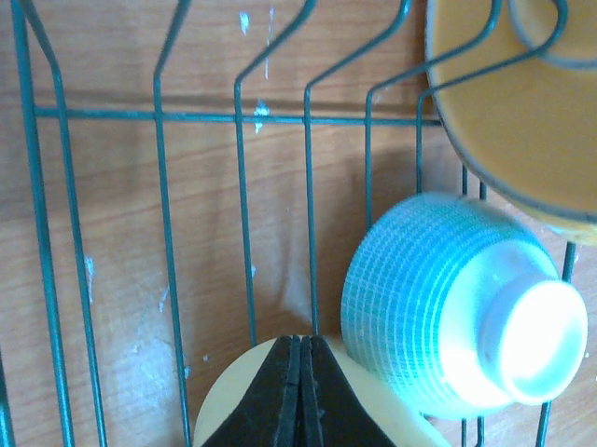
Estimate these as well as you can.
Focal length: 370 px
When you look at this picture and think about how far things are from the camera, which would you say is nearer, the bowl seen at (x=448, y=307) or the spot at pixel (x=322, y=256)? The bowl seen at (x=448, y=307)
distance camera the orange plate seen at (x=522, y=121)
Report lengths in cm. Roughly 13.3 centimetres
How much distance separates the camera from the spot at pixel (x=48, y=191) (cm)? Roughly 13.4 centimetres
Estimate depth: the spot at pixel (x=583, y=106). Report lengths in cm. Roughly 11.4 centimetres
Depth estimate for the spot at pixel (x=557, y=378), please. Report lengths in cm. Roughly 13.0 centimetres
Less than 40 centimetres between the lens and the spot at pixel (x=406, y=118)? Yes
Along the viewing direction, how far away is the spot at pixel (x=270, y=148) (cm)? Roughly 16.5 centimetres
